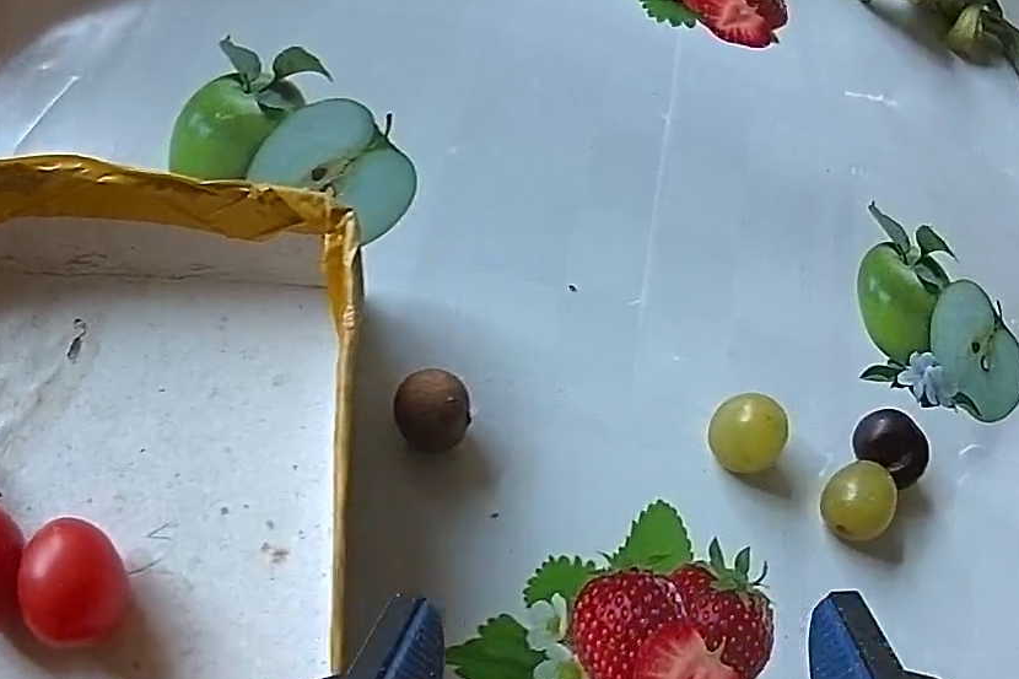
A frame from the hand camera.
If you stood beside the camera facing the same way as the lens, which side is the dark grape at pixel (890, 445) on, right or left? Right
If you listed the objects in the order a Hebrew reader scans a line, which comes last, the dark grape at pixel (890, 445) or the brown longan? The brown longan
